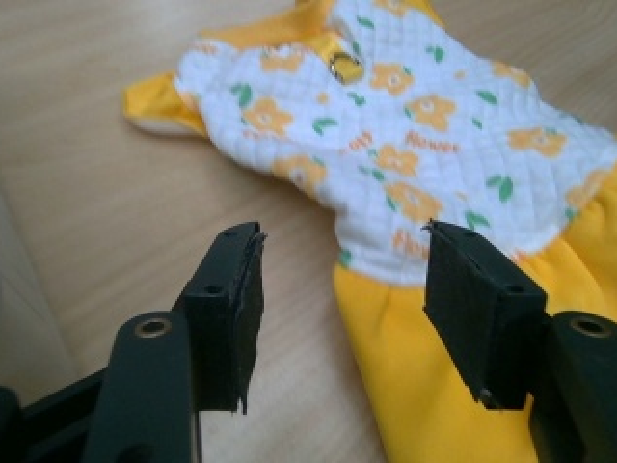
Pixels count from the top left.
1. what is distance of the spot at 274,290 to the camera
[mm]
Roughly 192 millimeters.
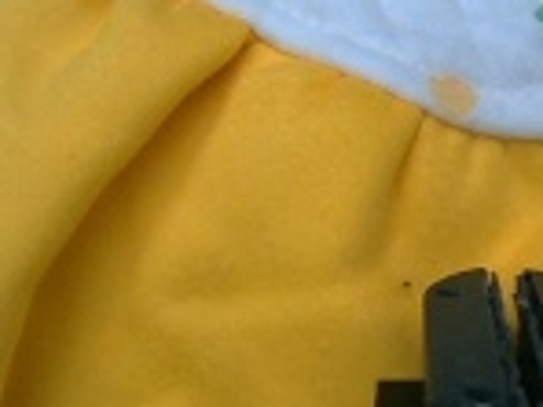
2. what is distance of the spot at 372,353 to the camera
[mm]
Roughly 94 millimeters.
